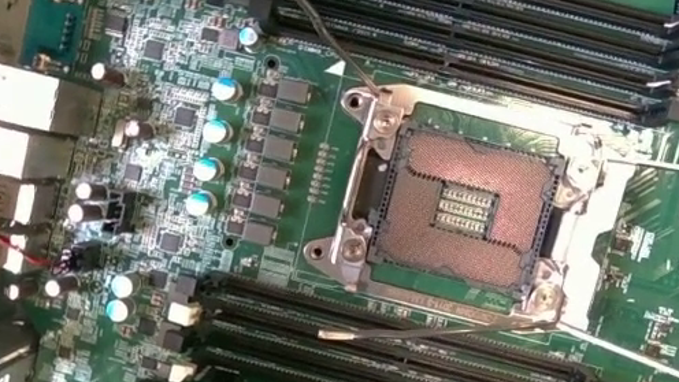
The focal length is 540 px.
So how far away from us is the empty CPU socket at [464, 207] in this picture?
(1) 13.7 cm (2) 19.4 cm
2
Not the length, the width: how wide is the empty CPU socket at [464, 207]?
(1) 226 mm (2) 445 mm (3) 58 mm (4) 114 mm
3
